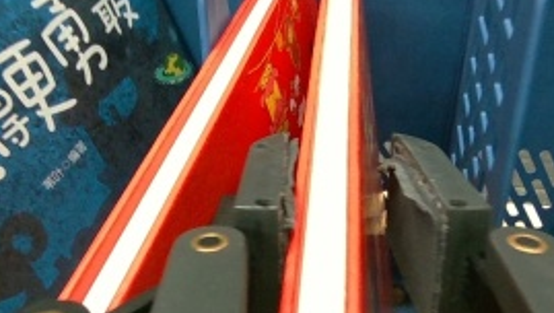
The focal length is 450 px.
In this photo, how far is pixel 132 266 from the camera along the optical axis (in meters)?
0.06

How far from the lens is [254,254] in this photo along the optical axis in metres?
0.07

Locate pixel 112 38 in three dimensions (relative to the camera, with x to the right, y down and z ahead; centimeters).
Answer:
(-6.6, -4.8, 18.2)

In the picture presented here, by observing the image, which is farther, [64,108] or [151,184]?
[64,108]

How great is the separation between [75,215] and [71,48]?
0.06 metres

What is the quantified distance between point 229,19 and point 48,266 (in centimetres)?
10.2

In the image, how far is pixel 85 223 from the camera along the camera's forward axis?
0.17 metres

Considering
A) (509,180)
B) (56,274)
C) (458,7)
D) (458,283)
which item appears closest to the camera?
(458,283)

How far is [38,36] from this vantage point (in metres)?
0.15

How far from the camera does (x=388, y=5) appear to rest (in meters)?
0.19

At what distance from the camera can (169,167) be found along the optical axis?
84mm

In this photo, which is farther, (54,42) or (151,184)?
(54,42)

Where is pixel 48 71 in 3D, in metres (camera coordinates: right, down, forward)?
(-0.078, -0.029, 0.156)

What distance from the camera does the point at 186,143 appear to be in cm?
9.1

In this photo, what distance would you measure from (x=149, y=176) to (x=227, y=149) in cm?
1.6

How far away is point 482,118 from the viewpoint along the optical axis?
15.1 cm

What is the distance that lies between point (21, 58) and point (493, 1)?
15.6cm

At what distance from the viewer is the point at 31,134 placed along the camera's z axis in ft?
0.49

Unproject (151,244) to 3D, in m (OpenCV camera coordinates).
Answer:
(-0.018, 0.013, 0.067)

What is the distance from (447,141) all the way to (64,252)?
0.18 meters

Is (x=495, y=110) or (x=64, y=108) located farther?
(x=64, y=108)

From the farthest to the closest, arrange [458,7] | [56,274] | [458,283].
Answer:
[458,7] → [56,274] → [458,283]

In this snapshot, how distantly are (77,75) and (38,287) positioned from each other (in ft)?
0.24
